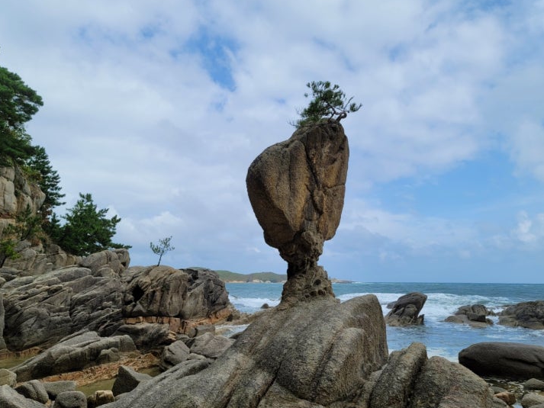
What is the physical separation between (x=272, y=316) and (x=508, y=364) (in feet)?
51.4

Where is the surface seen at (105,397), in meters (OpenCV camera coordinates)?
(-5.74, 6.68, 13.19)

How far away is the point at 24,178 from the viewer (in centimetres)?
4757

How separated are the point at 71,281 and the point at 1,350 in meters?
7.86

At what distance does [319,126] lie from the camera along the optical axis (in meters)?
13.5

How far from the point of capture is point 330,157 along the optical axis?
13690mm

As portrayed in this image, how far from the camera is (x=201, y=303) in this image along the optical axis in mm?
39848

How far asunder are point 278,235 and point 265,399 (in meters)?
5.78

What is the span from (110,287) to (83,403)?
20.5 meters

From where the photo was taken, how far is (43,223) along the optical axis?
50.0 metres

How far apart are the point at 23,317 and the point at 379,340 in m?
24.7

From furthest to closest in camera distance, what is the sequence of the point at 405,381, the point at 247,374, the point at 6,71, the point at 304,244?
the point at 6,71 → the point at 304,244 → the point at 247,374 → the point at 405,381

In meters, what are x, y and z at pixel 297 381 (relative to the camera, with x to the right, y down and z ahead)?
(0.49, 3.46, 7.47)

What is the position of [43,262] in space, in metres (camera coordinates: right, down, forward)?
(-23.25, 5.96, 38.91)

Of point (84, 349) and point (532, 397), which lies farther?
point (84, 349)

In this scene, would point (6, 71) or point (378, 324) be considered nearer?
point (378, 324)

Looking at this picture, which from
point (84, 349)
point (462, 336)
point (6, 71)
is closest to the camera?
point (84, 349)

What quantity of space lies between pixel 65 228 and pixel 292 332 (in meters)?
50.7

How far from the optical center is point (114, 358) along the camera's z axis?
20683 mm

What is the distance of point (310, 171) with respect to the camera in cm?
1291

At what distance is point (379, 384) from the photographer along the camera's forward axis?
7.17 meters

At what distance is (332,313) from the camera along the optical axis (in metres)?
9.32

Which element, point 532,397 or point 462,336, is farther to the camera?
point 462,336
